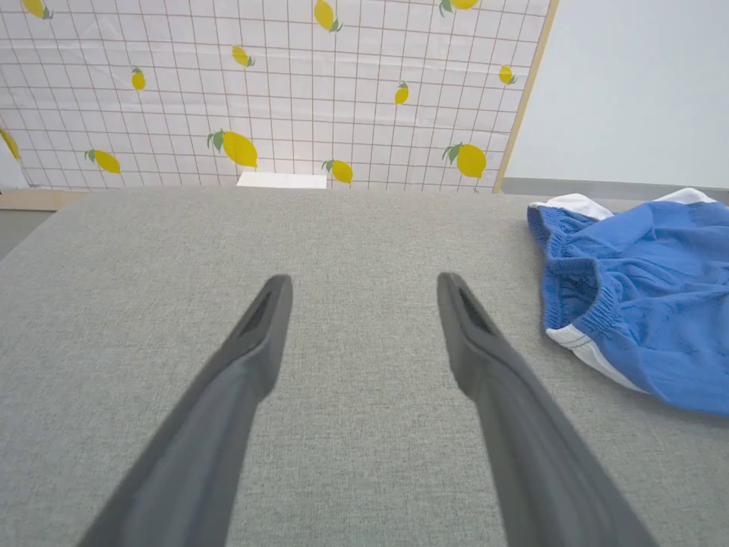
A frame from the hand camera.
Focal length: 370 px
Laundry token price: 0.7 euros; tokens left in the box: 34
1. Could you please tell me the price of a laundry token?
0.7 euros
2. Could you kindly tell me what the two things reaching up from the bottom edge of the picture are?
Gripper fingers
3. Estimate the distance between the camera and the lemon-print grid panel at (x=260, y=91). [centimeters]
~82.4 centimeters.
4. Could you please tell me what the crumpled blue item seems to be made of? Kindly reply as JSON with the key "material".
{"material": "fabric"}
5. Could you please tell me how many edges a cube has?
12 edges
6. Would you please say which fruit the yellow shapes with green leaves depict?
Lemons
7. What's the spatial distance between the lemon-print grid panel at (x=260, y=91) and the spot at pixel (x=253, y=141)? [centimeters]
~12.3 centimeters.
